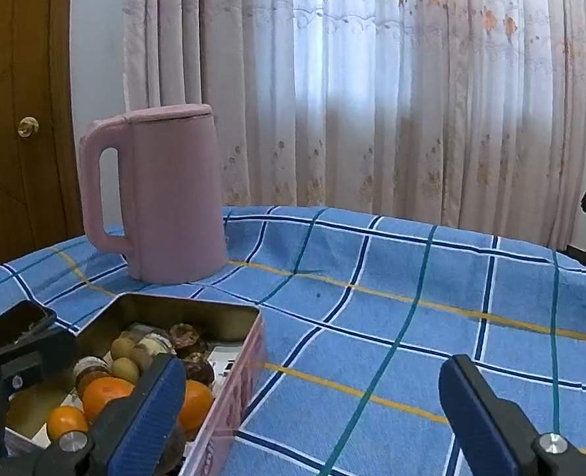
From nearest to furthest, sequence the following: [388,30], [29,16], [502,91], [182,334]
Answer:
[182,334] → [29,16] → [388,30] → [502,91]

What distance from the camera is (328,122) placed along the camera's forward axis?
4.250ft

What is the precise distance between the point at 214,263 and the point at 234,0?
82.8cm

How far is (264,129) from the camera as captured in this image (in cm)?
115.7

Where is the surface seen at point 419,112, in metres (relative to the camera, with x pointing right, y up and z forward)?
(0.455, 0.461, 1.375)

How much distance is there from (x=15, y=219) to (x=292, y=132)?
851mm

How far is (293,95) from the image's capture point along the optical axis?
1127 mm

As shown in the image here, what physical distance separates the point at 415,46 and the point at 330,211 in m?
1.083

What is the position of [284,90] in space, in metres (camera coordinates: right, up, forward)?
(-0.028, 0.426, 1.115)

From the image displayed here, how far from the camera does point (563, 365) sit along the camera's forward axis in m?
0.296

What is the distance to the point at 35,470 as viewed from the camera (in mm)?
60

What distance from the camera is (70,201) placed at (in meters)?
1.045

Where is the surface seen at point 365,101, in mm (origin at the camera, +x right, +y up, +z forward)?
(234, 453, 1266)

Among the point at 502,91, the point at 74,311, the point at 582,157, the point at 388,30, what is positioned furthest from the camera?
the point at 582,157

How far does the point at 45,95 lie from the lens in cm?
91.6

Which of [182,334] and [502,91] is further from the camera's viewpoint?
[502,91]

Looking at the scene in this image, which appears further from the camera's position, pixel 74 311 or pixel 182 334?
pixel 74 311

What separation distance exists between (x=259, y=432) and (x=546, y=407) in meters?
0.226

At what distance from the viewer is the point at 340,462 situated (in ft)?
0.770

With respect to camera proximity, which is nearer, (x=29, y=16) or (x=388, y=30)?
(x=29, y=16)

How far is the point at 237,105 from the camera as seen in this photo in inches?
42.39

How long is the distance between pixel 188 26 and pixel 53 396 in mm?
971

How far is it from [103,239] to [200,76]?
707mm
